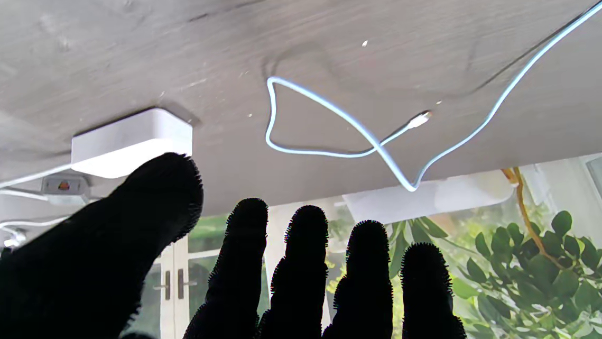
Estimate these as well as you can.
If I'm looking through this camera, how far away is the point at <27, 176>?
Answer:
Roughly 35.7cm.
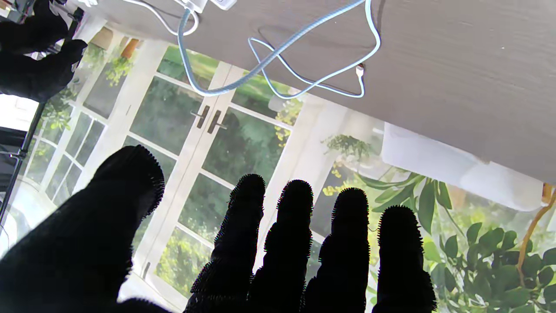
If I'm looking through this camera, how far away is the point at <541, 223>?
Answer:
Roughly 39.0cm.
